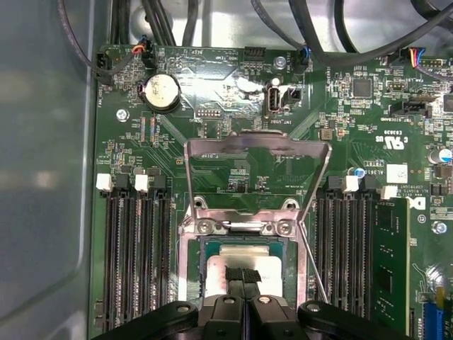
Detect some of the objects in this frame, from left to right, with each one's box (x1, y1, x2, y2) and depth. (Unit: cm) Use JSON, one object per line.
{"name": "black cable", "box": [57, 0, 134, 76], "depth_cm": 13.0}
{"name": "green motherboard", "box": [90, 46, 453, 340], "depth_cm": 17.3}
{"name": "black memory slot", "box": [103, 196, 118, 332], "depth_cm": 16.4}
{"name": "black cable", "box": [109, 0, 120, 45], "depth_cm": 18.4}
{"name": "silver screw", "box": [116, 109, 130, 123], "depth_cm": 16.8}
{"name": "black cable", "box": [118, 0, 130, 45], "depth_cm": 18.7}
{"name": "black cable", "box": [142, 0, 166, 45], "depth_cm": 18.1}
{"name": "black cable", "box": [150, 0, 176, 46], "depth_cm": 18.2}
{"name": "black cable", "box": [182, 0, 199, 46], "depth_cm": 18.5}
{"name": "silver screw", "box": [197, 220, 214, 234], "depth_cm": 16.3}
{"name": "black cable", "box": [251, 0, 304, 50], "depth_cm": 13.8}
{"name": "silver screw", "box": [273, 56, 287, 69], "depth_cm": 17.2}
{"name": "silver screw", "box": [277, 222, 292, 236], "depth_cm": 16.4}
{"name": "black cable", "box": [289, 0, 453, 67], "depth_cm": 16.6}
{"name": "black cable", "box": [333, 0, 358, 53], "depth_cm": 18.0}
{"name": "cylindrical capacitor", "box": [428, 149, 453, 164], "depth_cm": 16.5}
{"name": "silver screw", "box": [432, 221, 447, 234], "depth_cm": 17.1}

